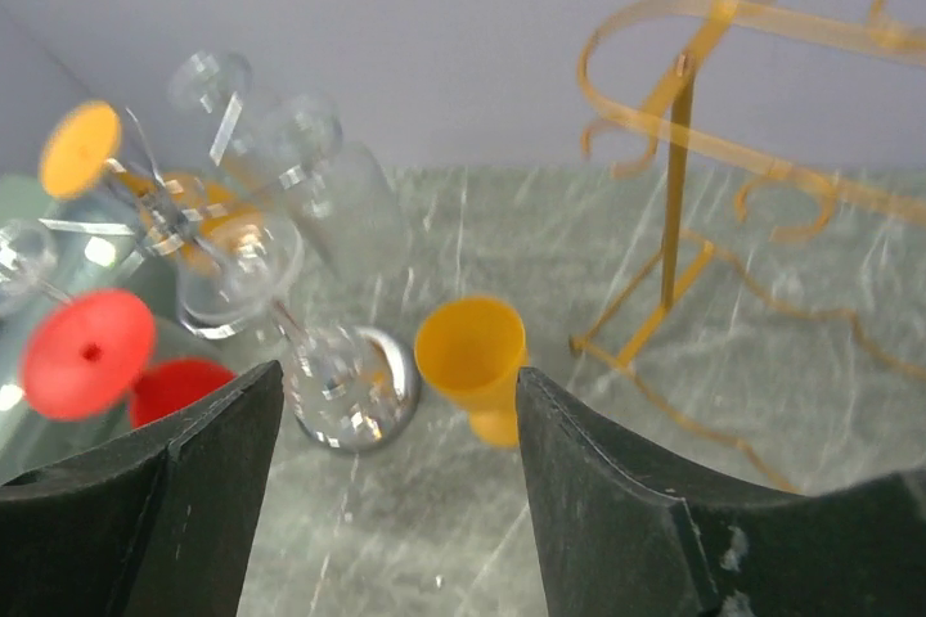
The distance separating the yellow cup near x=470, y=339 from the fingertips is 0.324 meters.
